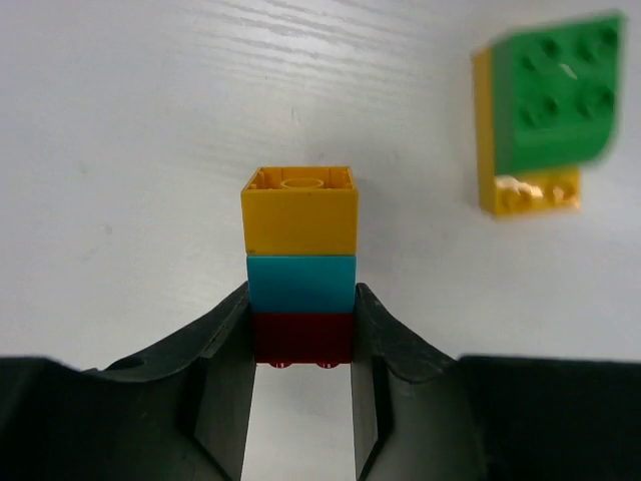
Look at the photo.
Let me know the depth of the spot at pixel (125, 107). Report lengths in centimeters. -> 16.4 cm.
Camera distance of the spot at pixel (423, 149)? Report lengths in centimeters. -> 16.2 cm.
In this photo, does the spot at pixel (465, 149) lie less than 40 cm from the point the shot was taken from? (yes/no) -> Yes.
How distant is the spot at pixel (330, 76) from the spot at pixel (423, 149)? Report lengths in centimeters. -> 4.8 cm.
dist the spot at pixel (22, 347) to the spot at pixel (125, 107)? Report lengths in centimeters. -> 14.0 cm.
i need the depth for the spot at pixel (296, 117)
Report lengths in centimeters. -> 16.1 cm.
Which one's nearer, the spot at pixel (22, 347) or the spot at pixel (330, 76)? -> The spot at pixel (330, 76).
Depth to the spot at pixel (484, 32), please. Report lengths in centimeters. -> 14.7 cm.
